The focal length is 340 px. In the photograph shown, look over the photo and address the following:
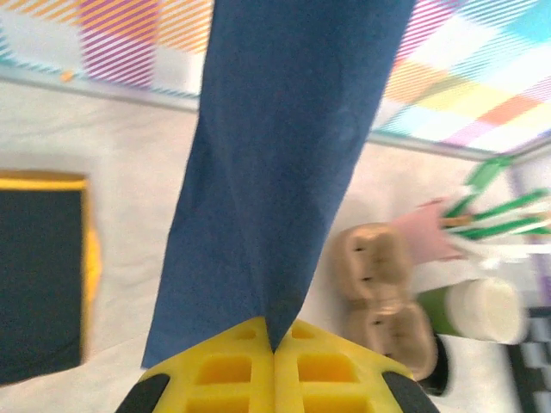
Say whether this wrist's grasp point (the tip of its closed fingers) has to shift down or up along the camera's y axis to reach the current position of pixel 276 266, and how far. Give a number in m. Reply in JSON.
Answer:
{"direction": "up", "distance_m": 0.022}

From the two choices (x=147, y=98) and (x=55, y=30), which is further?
(x=147, y=98)

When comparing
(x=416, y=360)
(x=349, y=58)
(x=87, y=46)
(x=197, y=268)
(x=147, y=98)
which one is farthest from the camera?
(x=147, y=98)

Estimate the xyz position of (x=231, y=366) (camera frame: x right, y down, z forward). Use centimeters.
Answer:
(-0.8, 3.4, 7.1)

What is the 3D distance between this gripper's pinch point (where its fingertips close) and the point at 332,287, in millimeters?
454

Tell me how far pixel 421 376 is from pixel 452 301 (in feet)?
0.37

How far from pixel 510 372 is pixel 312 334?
73.4 centimetres

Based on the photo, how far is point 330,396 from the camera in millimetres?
58

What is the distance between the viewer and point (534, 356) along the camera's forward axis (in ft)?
1.96

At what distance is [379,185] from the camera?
2.074ft

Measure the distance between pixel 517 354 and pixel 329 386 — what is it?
735 mm

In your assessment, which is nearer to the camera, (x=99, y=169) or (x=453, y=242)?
(x=99, y=169)

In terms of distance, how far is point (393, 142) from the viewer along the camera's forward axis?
693 mm

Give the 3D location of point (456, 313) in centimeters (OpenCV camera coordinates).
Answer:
(26.0, 14.8, 46.8)

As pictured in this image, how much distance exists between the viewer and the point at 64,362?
1.069 feet

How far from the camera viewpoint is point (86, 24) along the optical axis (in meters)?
0.41

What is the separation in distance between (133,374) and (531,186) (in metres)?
0.94

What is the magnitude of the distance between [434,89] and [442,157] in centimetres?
20.2

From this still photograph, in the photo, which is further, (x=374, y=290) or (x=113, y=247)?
(x=374, y=290)

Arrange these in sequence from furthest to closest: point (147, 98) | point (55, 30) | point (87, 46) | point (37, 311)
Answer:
point (147, 98) > point (87, 46) > point (55, 30) > point (37, 311)

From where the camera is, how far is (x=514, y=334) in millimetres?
454

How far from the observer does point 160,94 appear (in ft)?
1.71

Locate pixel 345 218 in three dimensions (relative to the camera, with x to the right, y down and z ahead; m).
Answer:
(0.128, 0.019, 0.578)

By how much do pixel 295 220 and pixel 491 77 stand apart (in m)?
0.64

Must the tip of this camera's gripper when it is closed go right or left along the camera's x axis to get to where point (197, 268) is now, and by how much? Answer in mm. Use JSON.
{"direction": "left", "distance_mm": 26}

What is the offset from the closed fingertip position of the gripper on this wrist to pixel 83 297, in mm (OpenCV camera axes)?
(-206, 63, 274)

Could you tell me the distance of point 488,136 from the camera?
75.1 centimetres
